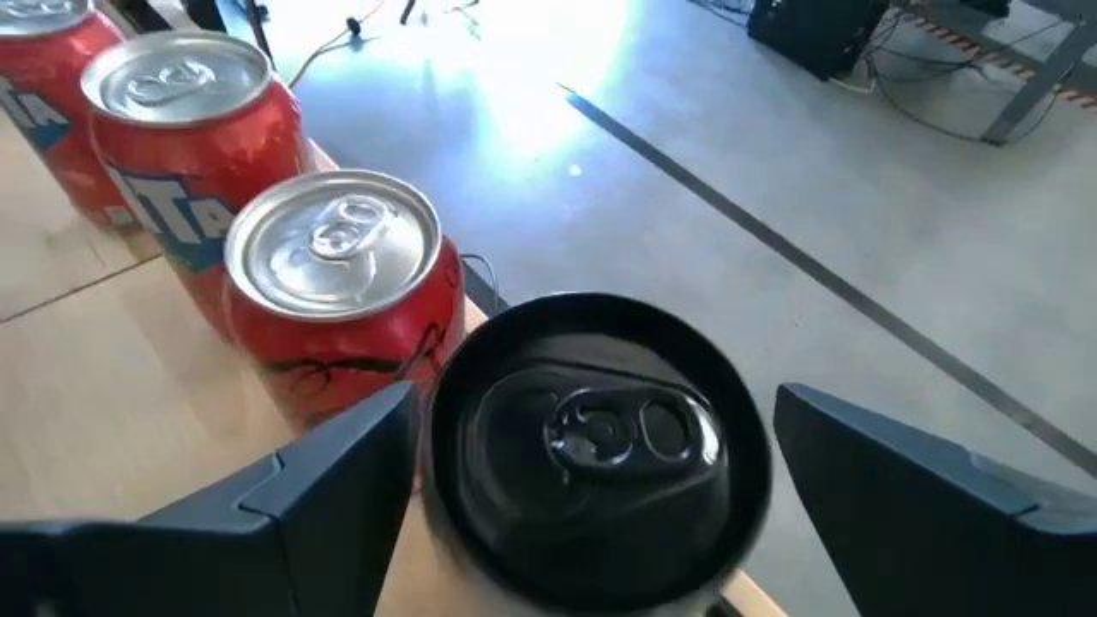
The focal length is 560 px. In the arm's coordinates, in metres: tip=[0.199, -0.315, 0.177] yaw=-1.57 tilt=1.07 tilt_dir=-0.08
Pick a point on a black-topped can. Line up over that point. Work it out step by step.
Black-topped can: at (592, 436)
Spot straight below the gripper: (612, 404)
Error right in the image: about -0.008 m
Error up in the image: about -0.015 m
Image right, in the arm's axes = (cos(yaw), sin(yaw)) = (cos(-1.57), sin(-1.57)) = (0.001, -1.000)
Image up, in the arm's axes = (-sin(yaw), cos(yaw)) = (1.000, 0.001)
Move = error right * image right + error up * image up = -0.008 * (0.001, -1.000) + (-0.015) * (1.000, 0.001) = (-0.015, 0.008) m
Goal = tip + move = (0.199, -0.315) + (-0.015, 0.008) = (0.184, -0.307) m
Distance to move = sqrt((-0.015)^2 + 0.008^2) = 0.017 m
Lined up before moving (within 0.02 m)? 0.017 < 0.02, so yes
